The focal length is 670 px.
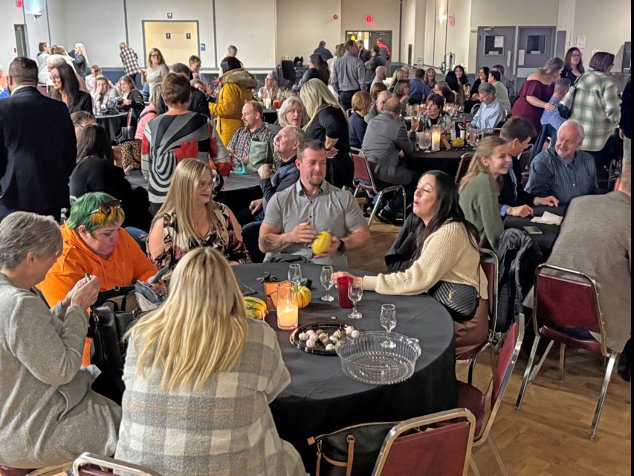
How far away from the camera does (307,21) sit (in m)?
23.0

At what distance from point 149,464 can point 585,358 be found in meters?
3.05

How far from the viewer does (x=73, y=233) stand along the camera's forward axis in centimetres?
304

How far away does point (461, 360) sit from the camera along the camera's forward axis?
3263 mm

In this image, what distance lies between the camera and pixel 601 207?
341 cm

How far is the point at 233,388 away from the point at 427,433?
0.59 metres

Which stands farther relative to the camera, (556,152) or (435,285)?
(556,152)

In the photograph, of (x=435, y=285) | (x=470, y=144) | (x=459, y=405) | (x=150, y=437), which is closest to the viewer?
(x=150, y=437)

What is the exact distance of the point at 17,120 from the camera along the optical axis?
4313 millimetres

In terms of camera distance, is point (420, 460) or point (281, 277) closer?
point (420, 460)

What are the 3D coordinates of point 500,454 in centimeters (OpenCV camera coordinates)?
(85, 101, 310)

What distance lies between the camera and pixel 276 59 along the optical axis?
21.8 m

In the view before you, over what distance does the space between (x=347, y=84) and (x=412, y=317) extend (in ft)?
30.9

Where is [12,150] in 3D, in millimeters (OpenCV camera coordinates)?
(-2007, -575, 4387)

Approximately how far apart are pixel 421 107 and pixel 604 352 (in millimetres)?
6122

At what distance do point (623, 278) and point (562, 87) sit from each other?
443cm

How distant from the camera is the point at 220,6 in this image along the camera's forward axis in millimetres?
20442

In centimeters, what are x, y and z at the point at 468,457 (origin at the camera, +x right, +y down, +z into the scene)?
(48, 70, 212)

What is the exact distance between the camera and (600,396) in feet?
11.0

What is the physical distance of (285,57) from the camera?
22.7 meters

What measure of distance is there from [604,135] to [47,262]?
579 cm

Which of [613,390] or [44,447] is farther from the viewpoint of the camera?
[613,390]

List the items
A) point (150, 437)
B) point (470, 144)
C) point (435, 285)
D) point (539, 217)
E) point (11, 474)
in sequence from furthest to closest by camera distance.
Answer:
point (470, 144) → point (539, 217) → point (435, 285) → point (11, 474) → point (150, 437)
